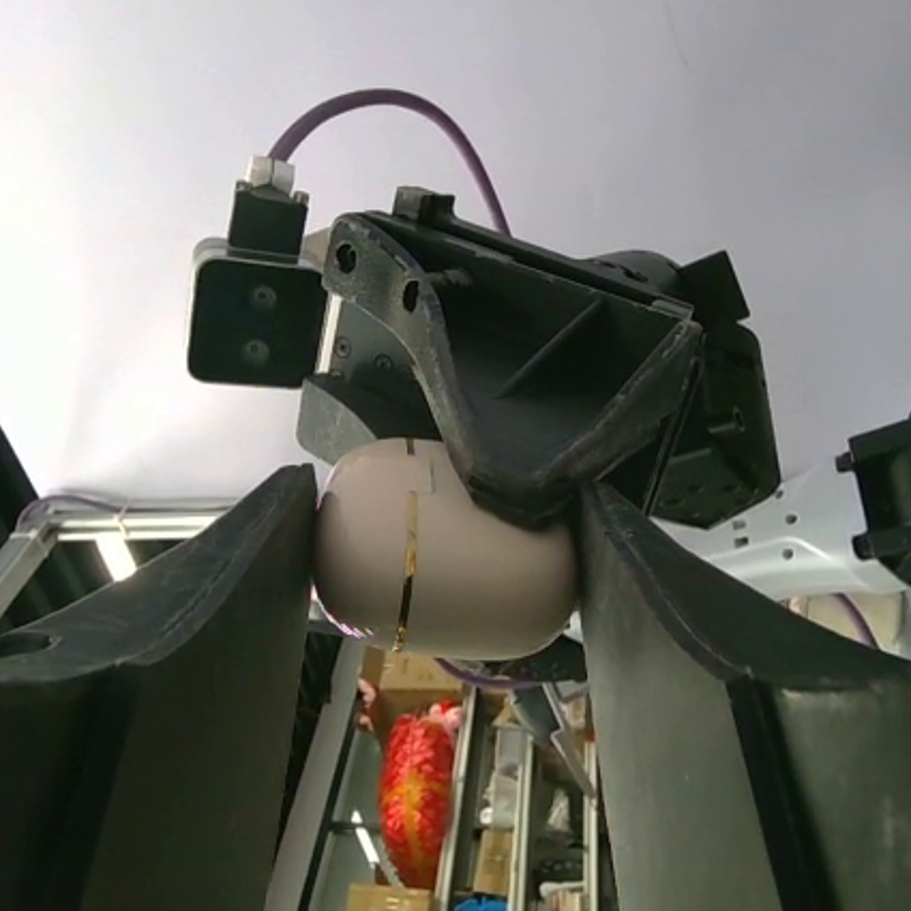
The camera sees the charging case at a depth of 5.2 inches.
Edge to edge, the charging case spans 1.2 inches.
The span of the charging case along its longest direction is 1.7 inches.
